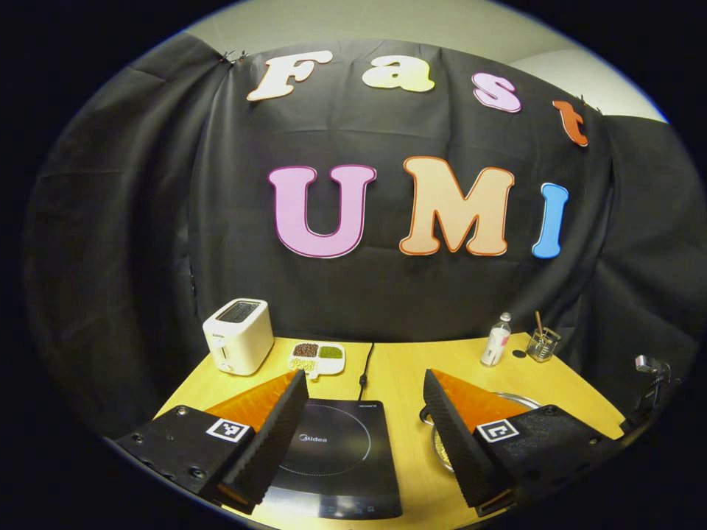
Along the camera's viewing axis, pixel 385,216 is 24 in out.
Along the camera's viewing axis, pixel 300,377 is 5 in out.
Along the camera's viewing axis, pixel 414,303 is 26 in out.
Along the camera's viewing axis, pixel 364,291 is 26 in out.
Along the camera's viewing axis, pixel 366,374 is 22 in out.
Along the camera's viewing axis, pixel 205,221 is 25 in out.
